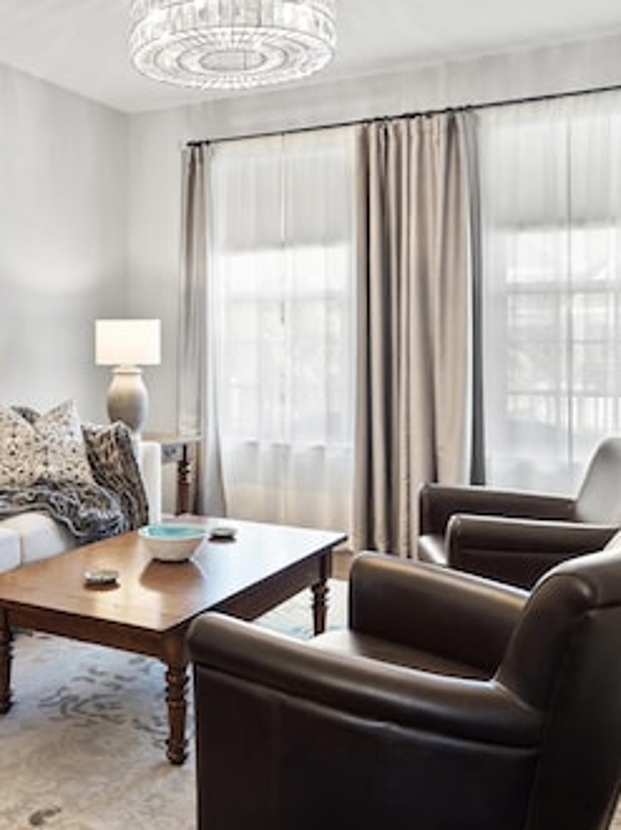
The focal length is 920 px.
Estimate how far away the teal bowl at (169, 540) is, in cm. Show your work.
Endpoints: (138, 533), (208, 533)
Real size: about 23.7 cm
Size in the image = 208 - 138 = 70 px
Distance = focal length * real size / size in the image = 920 * 23.7 / 70 = 311.5 cm
